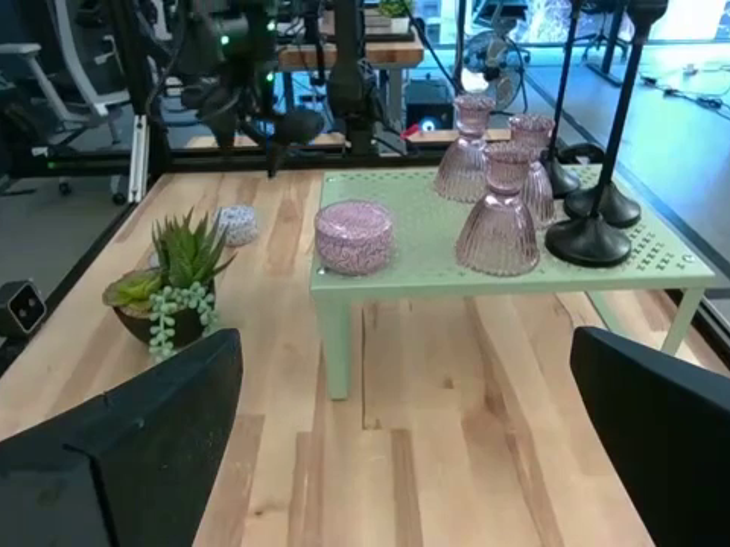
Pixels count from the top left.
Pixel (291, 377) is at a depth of 49.1 cm.
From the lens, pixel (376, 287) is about 38.2 cm away.
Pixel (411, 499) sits 38.4 cm from the camera.
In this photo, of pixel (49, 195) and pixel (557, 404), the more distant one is pixel (49, 195).
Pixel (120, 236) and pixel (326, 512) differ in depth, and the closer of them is pixel (326, 512).
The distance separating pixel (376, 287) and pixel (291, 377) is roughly 16.5 cm.
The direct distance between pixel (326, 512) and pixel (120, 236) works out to 53.0 cm.
